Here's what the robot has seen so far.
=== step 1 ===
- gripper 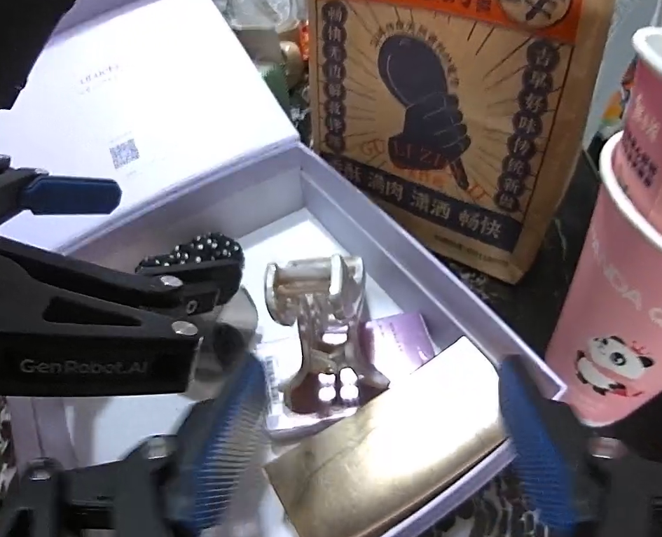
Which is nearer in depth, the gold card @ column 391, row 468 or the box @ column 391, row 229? The gold card
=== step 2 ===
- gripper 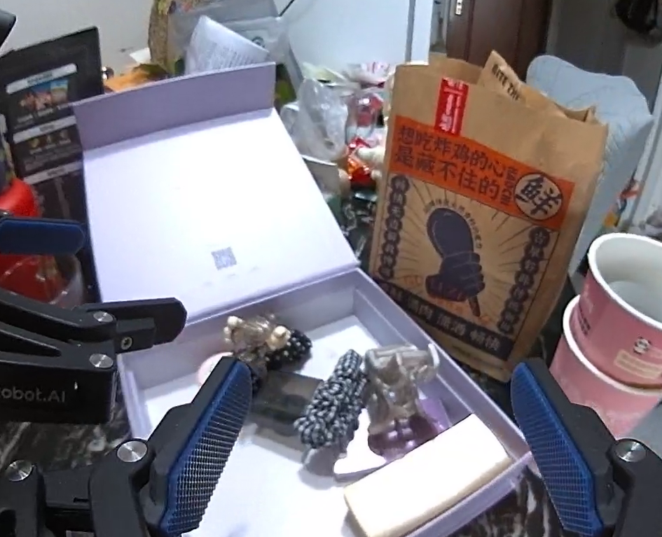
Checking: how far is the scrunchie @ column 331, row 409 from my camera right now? 283 millimeters
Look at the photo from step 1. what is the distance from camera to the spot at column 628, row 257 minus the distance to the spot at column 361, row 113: -130 millimeters
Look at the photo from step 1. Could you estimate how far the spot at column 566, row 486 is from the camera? 63 millimeters
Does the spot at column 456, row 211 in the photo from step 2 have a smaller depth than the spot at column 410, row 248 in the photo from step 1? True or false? False
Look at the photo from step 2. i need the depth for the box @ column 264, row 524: 254 millimeters
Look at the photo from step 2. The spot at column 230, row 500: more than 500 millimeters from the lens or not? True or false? False
